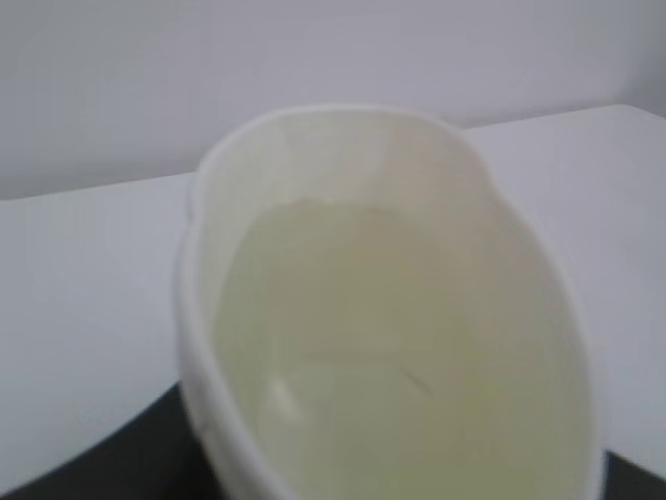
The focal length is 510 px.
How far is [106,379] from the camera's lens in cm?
19.3

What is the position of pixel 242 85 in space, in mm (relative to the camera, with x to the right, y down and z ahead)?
(-60, -99, 345)

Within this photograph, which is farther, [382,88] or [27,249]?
[382,88]

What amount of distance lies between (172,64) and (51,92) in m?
0.068

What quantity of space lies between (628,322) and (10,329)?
0.300 metres

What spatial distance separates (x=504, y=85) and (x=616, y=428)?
38.4 centimetres

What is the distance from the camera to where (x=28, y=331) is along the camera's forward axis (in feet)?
0.671

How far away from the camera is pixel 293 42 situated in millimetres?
349

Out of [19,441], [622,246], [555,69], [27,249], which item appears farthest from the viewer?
[555,69]

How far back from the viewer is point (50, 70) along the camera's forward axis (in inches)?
10.72

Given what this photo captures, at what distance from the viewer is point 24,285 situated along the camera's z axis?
225mm

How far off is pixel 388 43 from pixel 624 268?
234 millimetres

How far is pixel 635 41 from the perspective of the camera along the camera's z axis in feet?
2.034

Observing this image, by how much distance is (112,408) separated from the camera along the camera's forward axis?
0.183 meters

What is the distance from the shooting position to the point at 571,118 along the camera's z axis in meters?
0.596

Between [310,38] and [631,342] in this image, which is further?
[310,38]

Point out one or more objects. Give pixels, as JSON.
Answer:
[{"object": "cup", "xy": [385, 311]}]

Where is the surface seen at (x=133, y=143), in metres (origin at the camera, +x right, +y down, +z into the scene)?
(-0.124, -0.056, 0.322)
